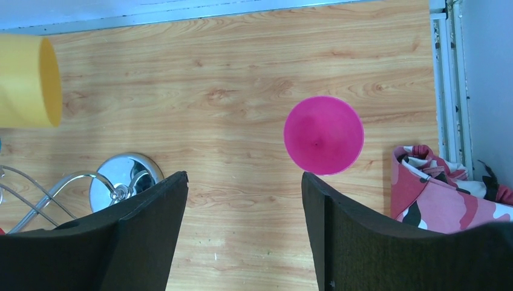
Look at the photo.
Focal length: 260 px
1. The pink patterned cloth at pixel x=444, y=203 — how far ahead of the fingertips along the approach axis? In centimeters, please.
6.6 cm
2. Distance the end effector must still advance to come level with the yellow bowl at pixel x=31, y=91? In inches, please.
3.6 in
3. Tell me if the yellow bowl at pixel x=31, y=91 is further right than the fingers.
no
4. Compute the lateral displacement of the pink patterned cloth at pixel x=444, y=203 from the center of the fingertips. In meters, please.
0.235 m to the right
